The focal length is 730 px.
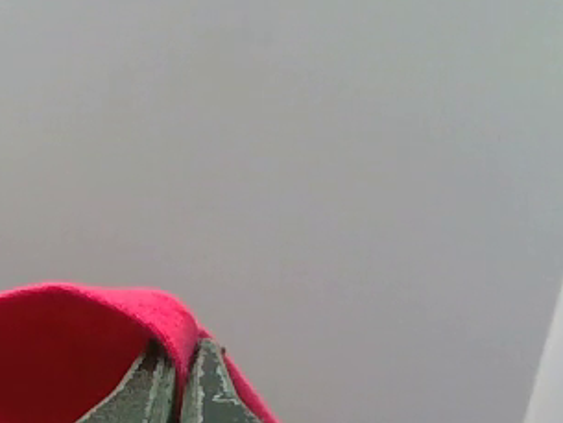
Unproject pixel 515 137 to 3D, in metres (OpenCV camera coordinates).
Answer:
(0.319, -0.099, 1.031)

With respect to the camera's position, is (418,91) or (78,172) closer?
(78,172)

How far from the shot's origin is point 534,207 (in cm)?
106.7

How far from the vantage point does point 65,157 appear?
77.7 cm

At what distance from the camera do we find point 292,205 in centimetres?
90.4

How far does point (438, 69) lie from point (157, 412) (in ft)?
2.988

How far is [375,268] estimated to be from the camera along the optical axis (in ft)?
3.182

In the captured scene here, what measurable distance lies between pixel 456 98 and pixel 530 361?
0.430 meters

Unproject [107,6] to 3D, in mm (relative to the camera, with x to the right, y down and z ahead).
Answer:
(-186, -218, 773)

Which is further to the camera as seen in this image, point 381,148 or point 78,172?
point 381,148

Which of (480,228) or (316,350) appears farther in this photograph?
(480,228)

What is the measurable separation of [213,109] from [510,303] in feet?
1.779

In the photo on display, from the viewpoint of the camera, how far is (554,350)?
111.1 centimetres

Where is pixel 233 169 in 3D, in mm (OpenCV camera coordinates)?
(-58, -49, 863)

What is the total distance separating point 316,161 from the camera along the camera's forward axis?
907mm

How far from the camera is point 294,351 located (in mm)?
938

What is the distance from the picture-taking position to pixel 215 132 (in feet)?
2.777

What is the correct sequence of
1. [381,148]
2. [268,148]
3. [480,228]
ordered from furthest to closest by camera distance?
[480,228] > [381,148] > [268,148]

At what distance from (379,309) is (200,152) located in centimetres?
33.4

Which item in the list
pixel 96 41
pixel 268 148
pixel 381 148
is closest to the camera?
pixel 96 41

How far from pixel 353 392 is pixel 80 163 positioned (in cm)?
48.5

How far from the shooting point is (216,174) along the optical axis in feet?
2.803

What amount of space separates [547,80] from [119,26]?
0.595 metres
